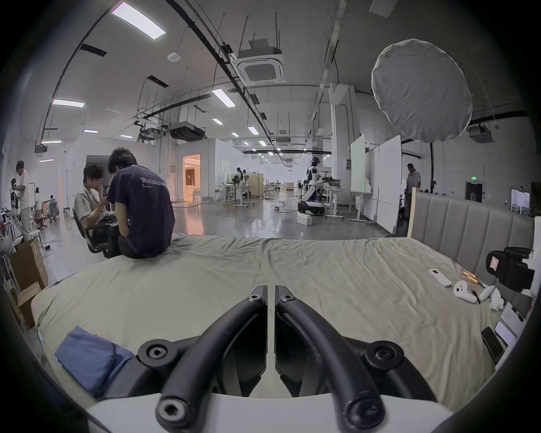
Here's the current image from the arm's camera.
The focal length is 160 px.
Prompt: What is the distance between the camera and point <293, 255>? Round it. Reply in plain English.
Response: Depth: 0.8 meters.

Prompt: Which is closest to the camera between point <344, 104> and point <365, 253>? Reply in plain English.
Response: Point <365, 253> is nearer.

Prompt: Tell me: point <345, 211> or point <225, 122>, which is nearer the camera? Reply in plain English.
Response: Point <345, 211> is closer to the camera.

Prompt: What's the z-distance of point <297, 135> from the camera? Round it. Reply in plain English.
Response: Depth: 7.3 meters.

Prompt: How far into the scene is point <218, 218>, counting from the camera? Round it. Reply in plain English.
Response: 4.0 meters, roughly.

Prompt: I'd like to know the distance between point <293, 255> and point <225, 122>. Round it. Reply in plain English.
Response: Somewhere around 8.1 meters.

